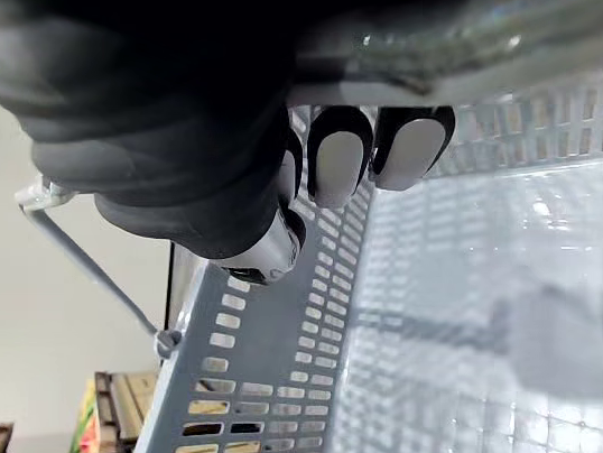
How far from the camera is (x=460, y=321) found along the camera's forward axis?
0.281 meters

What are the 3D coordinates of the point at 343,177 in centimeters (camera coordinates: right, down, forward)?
(1.3, -1.5, 10.6)

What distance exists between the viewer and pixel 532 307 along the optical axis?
0.847 feet

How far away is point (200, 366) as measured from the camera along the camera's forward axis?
0.645 ft

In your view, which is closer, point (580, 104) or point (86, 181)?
point (86, 181)

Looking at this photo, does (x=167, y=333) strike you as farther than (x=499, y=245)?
No

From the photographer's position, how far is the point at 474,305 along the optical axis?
0.917 feet

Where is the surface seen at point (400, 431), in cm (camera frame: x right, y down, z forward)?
(8.0, 16.6, 27.4)

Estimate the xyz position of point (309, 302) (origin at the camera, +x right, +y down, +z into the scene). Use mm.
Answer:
(7, 64, 287)

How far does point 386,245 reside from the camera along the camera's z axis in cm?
34.0

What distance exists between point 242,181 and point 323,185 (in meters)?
0.046

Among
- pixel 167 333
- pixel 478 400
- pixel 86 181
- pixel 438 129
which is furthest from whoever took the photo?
pixel 478 400

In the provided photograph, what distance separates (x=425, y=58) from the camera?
66 mm

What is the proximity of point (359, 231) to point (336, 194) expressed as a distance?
0.780 ft

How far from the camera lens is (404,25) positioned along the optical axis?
63 millimetres

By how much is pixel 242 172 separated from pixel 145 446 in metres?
0.187

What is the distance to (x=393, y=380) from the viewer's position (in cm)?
29.3

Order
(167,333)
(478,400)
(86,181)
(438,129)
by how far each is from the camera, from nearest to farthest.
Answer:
(86,181)
(438,129)
(167,333)
(478,400)

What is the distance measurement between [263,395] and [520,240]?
0.229 m

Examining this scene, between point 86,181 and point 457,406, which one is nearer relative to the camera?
point 86,181

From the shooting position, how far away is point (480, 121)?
0.845 ft

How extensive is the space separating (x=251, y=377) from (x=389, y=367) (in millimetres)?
130

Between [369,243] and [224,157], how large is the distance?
302 mm
